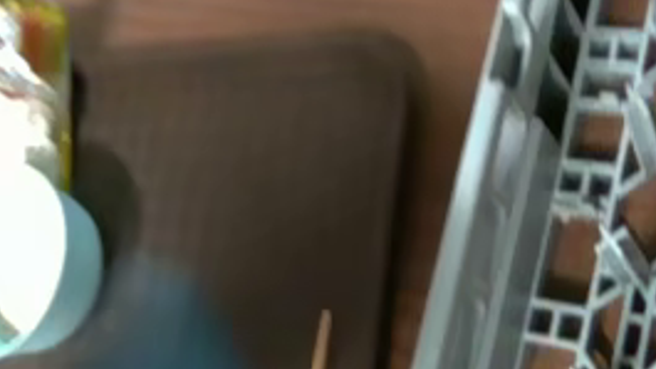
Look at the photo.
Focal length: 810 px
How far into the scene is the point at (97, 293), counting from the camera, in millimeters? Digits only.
499
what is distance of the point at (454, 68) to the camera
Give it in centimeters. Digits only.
43.2
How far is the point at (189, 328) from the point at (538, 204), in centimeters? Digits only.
21.6
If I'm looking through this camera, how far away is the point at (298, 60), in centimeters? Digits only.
47.9
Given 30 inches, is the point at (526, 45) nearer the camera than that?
Yep.
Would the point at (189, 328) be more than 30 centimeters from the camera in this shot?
Yep.
